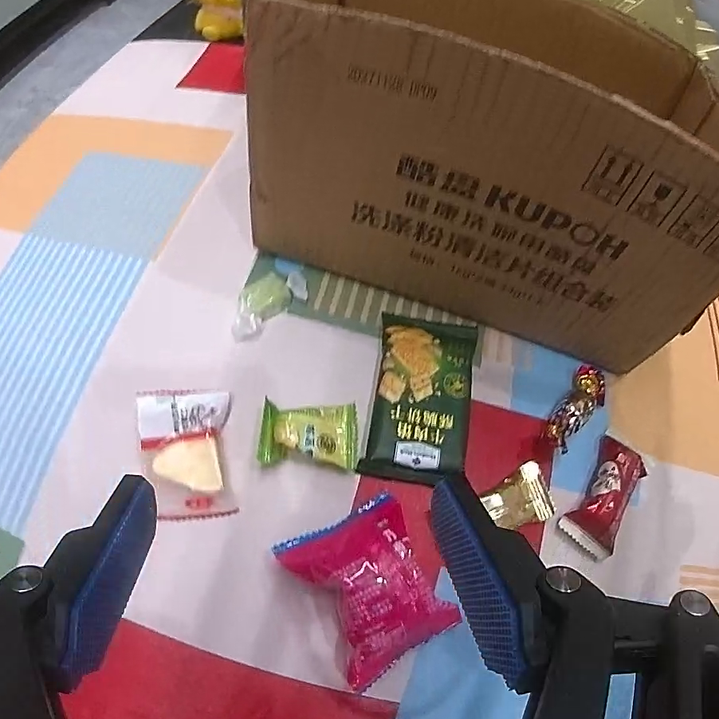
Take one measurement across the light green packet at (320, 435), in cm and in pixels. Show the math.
Real size: about 4.5 cm
Endpoints: (260, 432), (359, 437)
Size in the image = sqrt((359 - 260)^2 + (437 - 432)^2) = 99 px
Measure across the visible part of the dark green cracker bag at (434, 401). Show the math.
Real size: about 4.8 cm
Endpoints: (373, 392), (470, 407)
Size in the image = sqrt((470 - 373)^2 + (407 - 392)^2) = 98 px
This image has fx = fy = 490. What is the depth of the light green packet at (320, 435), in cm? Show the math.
Distance = focal length * real size / size in the image = 490 * 4.5 / 99 = 22.3 cm
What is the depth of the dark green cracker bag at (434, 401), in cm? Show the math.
Distance = focal length * real size / size in the image = 490 * 4.8 / 98 = 24.0 cm
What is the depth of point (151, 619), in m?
0.19
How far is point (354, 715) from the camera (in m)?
0.17
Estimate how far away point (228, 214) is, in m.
0.29
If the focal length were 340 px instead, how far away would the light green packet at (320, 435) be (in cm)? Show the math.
Distance = focal length * real size / size in the image = 340 * 4.5 / 99 = 15.5 cm
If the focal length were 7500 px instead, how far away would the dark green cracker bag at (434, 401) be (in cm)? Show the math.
Distance = focal length * real size / size in the image = 7500 * 4.8 / 98 = 367.3 cm
